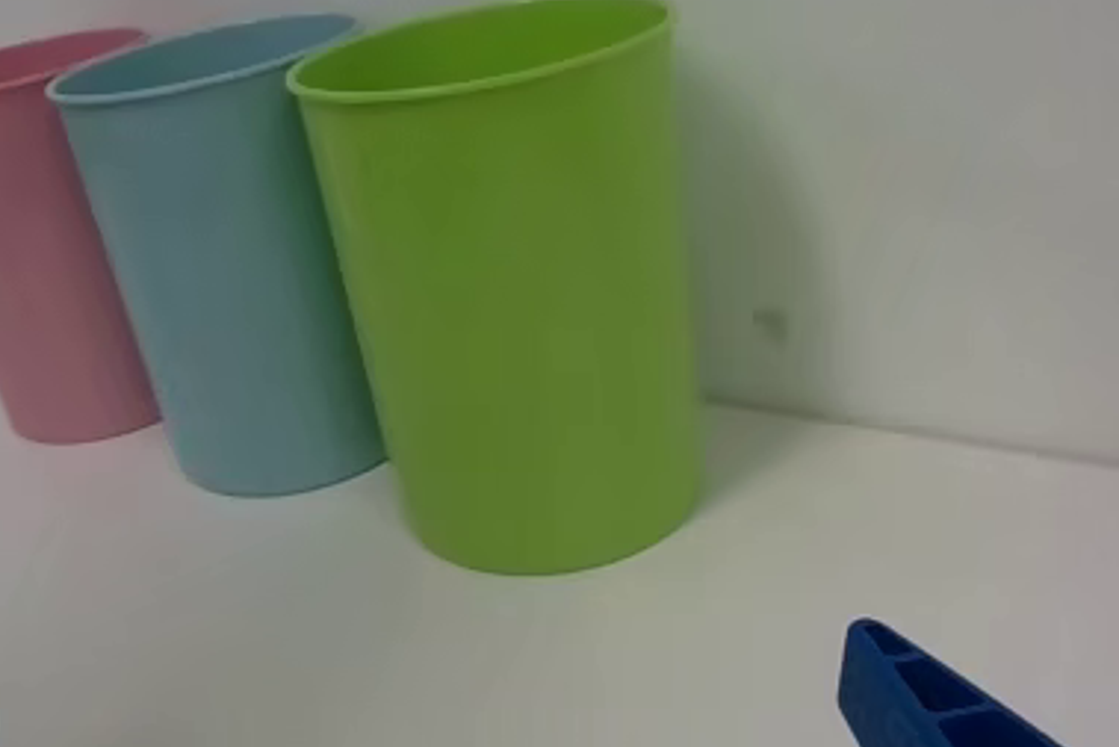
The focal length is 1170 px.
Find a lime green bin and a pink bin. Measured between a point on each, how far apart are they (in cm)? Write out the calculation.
Lime green bin: at (509, 234), depth ~ 44.7 cm
Pink bin: at (1, 190), depth ~ 64.7 cm
Offset across the image ~ 26.9 cm
Depth offset = 64.7 - 44.7 = 20.0 cm
Distance = sqrt(offset across the image**2 + depth offset**2) = sqrt(26.9**2 + 20.0**2) = 33.5 cm
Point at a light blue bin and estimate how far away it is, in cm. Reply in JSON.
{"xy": [202, 190], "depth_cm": 53.9}
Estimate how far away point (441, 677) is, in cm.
46.8
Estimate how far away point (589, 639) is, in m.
0.473
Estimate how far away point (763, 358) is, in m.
0.597
